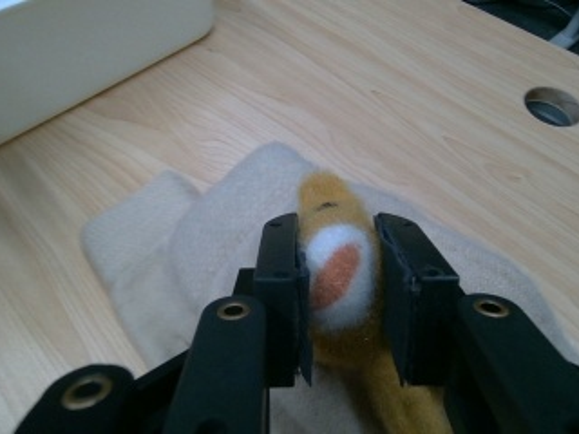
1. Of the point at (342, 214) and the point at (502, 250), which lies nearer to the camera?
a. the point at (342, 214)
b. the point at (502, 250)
a.
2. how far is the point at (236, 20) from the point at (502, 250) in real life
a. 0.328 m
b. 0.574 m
a.
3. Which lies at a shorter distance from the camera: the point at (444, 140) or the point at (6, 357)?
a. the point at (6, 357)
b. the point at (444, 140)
a.
